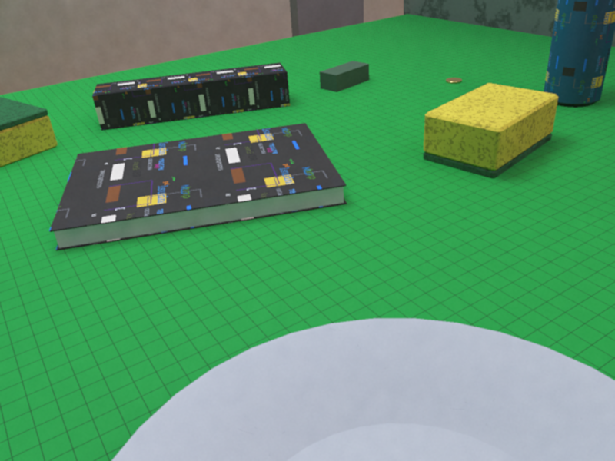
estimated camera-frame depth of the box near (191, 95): 57 centimeters
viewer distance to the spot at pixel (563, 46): 52 centimeters
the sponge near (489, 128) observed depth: 41 centimeters
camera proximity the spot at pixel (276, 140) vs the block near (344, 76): the spot at pixel (276, 140)
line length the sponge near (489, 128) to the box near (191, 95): 31 centimeters
